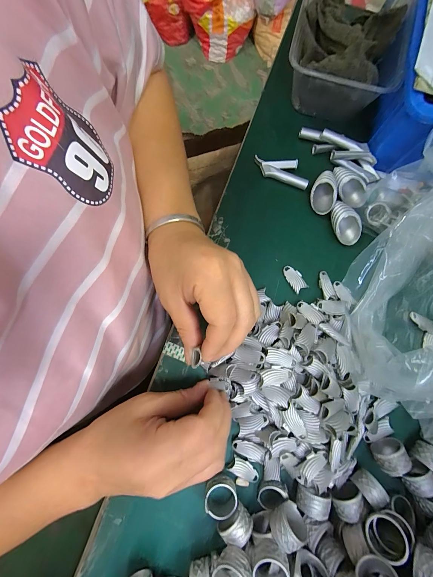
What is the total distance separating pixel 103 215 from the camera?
0.158 m

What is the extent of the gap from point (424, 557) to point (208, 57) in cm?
169.7

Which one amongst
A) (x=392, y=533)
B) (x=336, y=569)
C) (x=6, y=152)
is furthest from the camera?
(x=392, y=533)

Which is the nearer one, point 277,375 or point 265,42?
point 277,375

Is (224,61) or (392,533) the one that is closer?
(392,533)

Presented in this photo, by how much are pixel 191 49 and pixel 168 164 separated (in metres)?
1.447

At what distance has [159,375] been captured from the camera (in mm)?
243

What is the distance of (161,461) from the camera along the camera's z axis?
0.161m

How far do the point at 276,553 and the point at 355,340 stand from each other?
0.181 meters

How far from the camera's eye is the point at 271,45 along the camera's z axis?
3.809 ft

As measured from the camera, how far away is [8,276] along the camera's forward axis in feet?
0.465

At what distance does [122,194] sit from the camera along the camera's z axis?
0.557 ft

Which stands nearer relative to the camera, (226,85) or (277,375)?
(277,375)

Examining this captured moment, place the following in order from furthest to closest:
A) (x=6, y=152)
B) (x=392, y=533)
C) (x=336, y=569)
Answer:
1. (x=392, y=533)
2. (x=336, y=569)
3. (x=6, y=152)

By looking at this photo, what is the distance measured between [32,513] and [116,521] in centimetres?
7.2

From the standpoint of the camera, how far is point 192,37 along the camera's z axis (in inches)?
47.37

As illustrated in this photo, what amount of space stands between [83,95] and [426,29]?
0.272m

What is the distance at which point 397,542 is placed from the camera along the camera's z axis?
206 mm

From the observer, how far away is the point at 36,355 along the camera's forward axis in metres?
0.164

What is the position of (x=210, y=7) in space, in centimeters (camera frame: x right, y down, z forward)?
(-2.6, -125.2, 109.3)

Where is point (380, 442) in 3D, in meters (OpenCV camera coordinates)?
(0.158, 0.149, 0.236)

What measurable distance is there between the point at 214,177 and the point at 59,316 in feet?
1.119

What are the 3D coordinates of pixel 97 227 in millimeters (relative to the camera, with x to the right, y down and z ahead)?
(-76, -39, 156)
